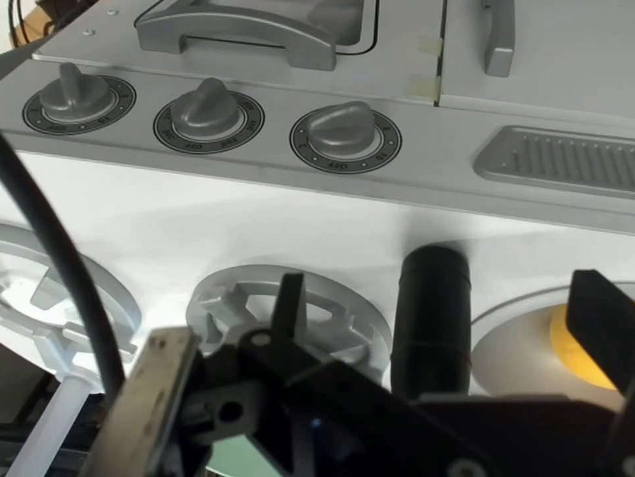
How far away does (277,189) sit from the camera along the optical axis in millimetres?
228

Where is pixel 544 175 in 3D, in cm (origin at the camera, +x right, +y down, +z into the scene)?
(10.9, -3.0, 22.6)

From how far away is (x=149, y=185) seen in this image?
0.246m

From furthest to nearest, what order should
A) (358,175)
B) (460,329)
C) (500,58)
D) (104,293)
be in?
(104,293) > (500,58) > (358,175) > (460,329)

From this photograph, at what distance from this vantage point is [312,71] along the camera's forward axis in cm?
29.8

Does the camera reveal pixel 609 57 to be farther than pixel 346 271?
Yes

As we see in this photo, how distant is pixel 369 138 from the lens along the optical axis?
24.7 cm

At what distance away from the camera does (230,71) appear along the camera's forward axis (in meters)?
0.302

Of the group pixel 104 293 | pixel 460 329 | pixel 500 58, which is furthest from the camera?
pixel 104 293

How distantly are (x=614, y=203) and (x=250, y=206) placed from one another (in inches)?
6.71

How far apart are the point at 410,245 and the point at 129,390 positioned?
0.527ft

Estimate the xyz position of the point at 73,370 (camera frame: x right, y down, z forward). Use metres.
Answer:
(-0.209, 0.114, 0.435)

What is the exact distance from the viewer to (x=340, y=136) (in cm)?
24.4

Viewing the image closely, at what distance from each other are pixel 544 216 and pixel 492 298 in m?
0.059

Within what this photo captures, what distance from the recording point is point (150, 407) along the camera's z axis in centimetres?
9.3

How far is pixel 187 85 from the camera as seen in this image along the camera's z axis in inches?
11.56

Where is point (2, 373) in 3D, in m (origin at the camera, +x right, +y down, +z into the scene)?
(-1.258, 0.542, 2.047)

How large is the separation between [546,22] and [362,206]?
23.0cm

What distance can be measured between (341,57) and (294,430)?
0.259m

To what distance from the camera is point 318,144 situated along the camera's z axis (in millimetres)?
246

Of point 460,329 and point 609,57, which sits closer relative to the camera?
point 460,329

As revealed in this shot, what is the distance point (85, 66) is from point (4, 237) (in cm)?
11.3

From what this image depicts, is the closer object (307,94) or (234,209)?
(234,209)
